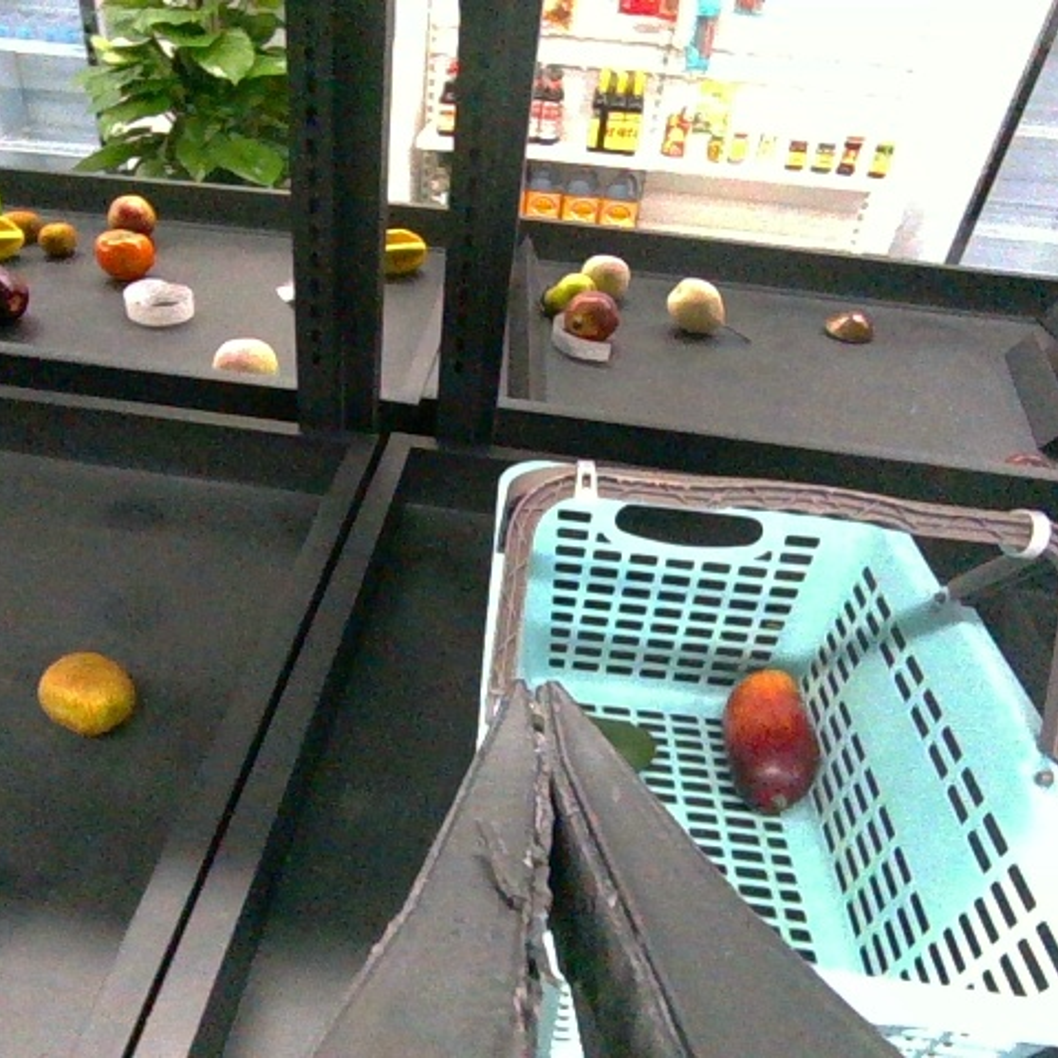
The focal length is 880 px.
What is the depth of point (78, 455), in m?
0.969
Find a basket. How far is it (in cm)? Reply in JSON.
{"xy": [966, 836], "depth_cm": 47.7}
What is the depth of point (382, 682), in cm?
73.5
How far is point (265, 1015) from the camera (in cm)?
50.4
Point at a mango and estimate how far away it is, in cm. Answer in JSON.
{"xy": [768, 739], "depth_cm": 63.3}
